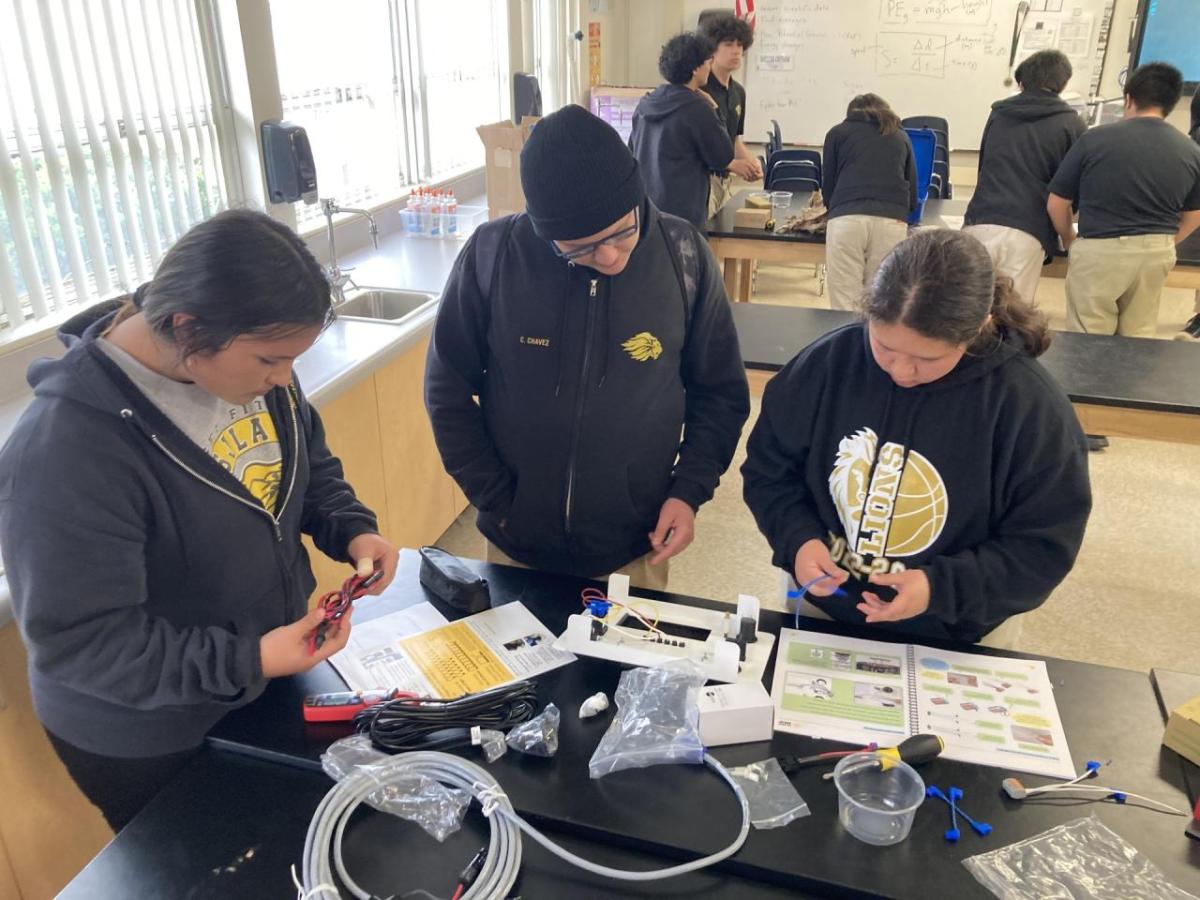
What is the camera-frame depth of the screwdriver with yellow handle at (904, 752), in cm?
103.4
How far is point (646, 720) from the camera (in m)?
1.082
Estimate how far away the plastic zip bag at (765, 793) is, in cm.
99.7
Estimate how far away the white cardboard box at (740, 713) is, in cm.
107.4
